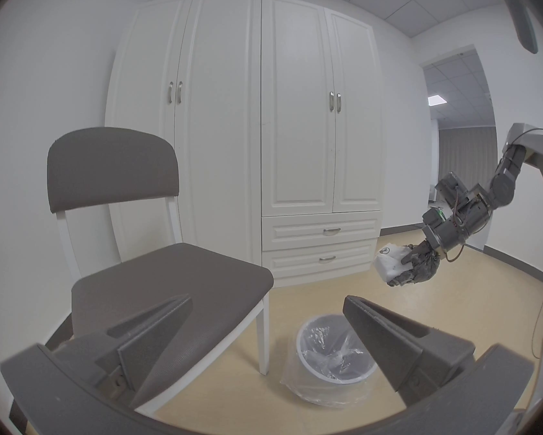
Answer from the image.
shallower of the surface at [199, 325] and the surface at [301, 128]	surface at [199, 325]
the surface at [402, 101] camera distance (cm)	139.6
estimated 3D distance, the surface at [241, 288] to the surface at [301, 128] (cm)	75.9
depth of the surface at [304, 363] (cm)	30.9
